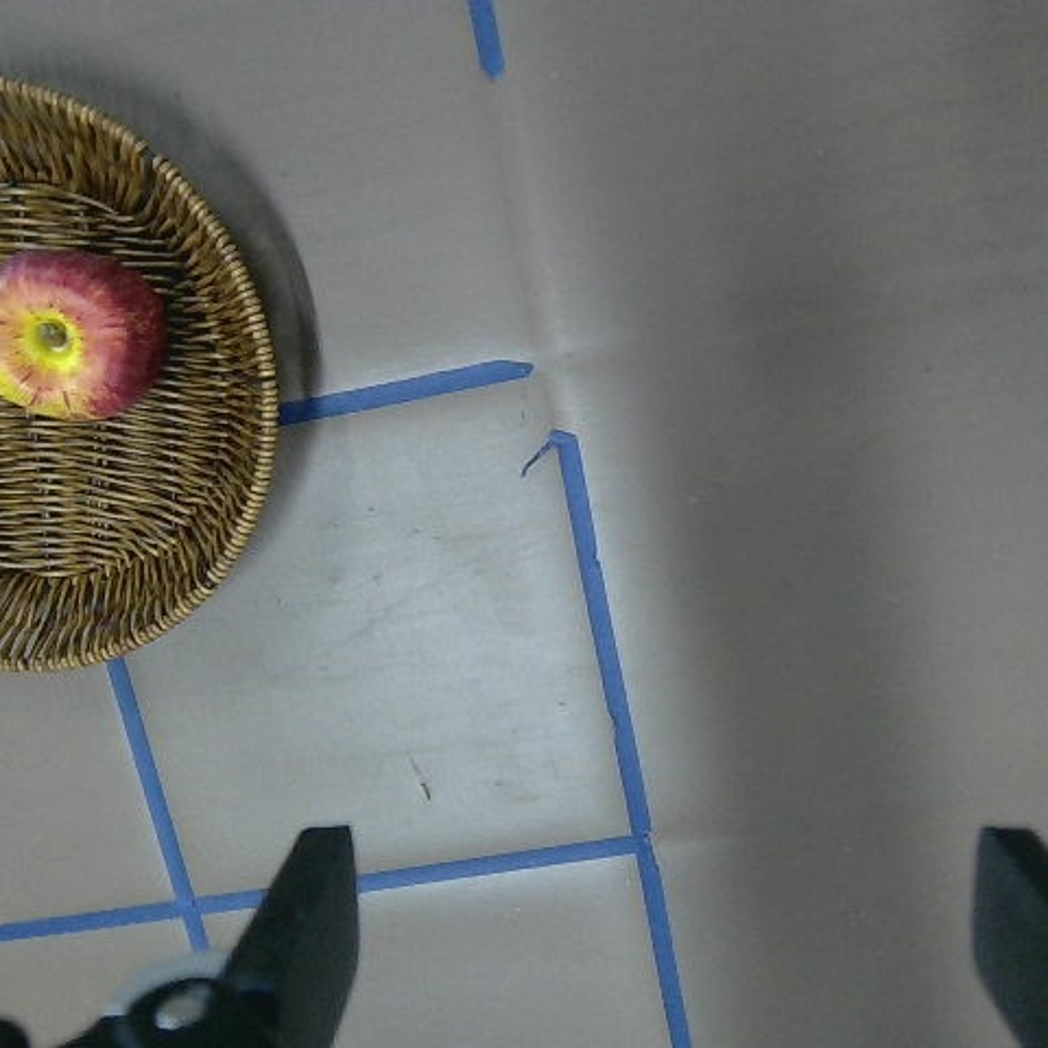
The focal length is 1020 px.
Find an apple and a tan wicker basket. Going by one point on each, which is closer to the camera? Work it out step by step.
Apple: at (66, 322), depth: about 38.9 cm
Tan wicker basket: at (66, 540), depth: about 47.3 cm
Comparison: 38.9 < 47.3
Closer to the camera: apple
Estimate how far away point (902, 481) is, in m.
0.455
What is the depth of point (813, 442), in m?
0.453
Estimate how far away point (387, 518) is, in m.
0.473
